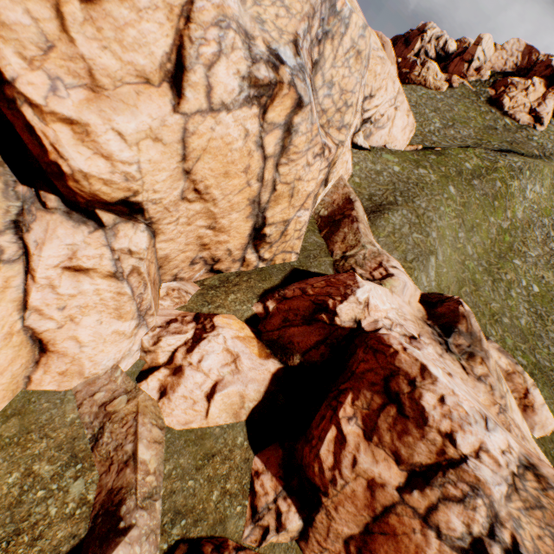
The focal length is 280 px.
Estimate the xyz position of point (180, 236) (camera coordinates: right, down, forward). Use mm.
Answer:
(-4742, -1978, 13609)

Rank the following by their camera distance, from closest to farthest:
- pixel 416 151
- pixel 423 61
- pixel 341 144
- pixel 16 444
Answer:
pixel 16 444 → pixel 341 144 → pixel 416 151 → pixel 423 61

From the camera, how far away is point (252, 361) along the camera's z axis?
14305mm

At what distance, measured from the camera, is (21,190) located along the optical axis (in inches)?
425

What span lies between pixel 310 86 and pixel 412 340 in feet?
49.0

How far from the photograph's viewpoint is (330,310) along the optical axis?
1553cm

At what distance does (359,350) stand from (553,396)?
2118 cm

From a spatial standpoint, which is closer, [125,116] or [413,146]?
[125,116]

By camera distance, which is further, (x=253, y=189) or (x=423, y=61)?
(x=423, y=61)

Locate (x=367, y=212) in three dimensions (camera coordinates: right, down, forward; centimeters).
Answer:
(856, -610, 2622)

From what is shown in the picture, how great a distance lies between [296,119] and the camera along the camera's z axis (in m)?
12.2

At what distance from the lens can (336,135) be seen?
16172mm

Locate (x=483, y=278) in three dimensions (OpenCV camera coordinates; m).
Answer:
(21.71, 0.14, 29.12)

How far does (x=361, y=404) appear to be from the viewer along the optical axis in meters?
12.1

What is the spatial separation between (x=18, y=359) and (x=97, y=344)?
2.65 metres

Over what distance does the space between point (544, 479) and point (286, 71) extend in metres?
18.9

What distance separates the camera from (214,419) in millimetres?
12703

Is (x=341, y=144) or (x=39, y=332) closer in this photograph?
(x=39, y=332)

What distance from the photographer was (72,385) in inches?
459

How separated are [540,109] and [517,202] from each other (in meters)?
38.1

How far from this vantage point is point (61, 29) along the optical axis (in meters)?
7.79

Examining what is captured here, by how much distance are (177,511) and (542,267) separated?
44.3 meters

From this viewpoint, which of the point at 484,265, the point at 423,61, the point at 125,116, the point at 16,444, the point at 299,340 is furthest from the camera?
the point at 423,61
